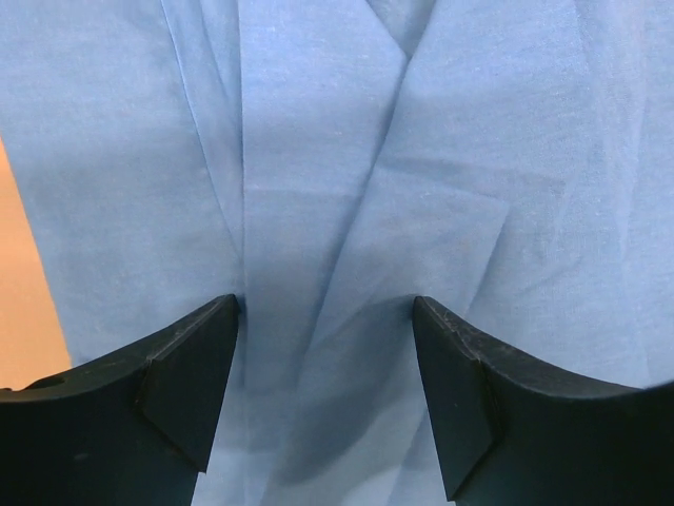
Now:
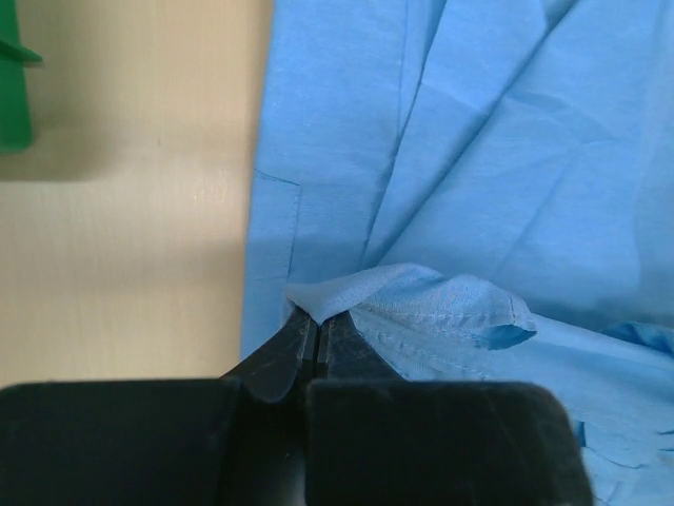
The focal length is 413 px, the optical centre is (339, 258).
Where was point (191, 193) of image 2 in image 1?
out of view
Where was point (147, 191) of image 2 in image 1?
out of view
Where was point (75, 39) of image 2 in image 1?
out of view
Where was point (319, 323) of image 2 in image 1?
on the gripper
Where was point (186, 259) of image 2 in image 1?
out of view
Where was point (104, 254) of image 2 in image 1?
out of view
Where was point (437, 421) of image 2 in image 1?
on the gripper
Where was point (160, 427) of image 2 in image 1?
on the gripper
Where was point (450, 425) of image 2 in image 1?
on the gripper
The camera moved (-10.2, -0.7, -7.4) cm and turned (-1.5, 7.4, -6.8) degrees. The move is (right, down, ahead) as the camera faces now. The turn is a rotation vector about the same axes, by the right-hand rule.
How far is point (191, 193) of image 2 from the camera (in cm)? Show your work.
In image 1: out of view, so can't triangulate
Depth by eye ≈ 19.6 cm
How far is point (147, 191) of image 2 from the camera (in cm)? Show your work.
In image 1: out of view, so can't triangulate
Depth by eye ≈ 19.3 cm
